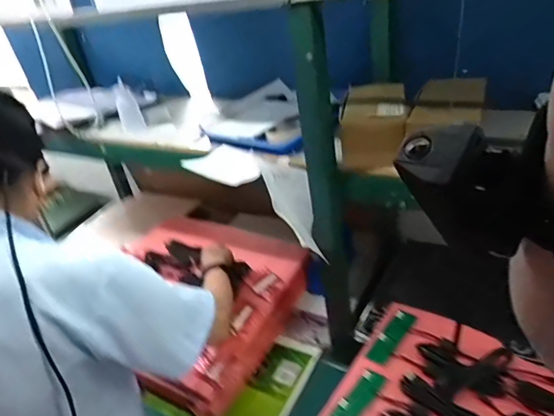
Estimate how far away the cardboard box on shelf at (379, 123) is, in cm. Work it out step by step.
Edge pixels: (377, 82), (377, 173)
Real size ≈ 15.7 cm
Size in pixels = 173 − 82 = 91 px
Focal length ≈ 430 px
Distance from the camera = focal length × real size ÷ size in pixels = 430 × 15.7 ÷ 91 = 74.2 cm
